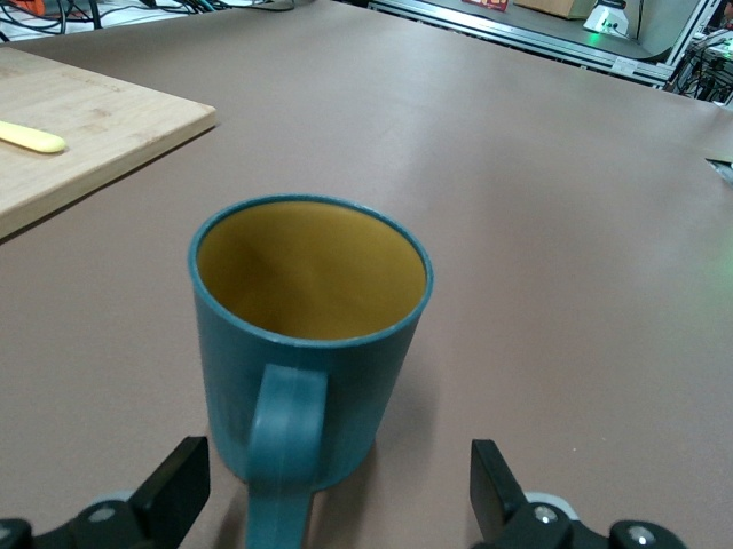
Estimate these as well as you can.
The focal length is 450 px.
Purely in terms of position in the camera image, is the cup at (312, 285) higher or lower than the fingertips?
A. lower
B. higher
B. higher
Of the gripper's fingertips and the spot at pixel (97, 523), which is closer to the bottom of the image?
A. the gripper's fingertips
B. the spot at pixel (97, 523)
B. the spot at pixel (97, 523)
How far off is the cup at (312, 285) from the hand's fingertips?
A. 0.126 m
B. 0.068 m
B. 0.068 m
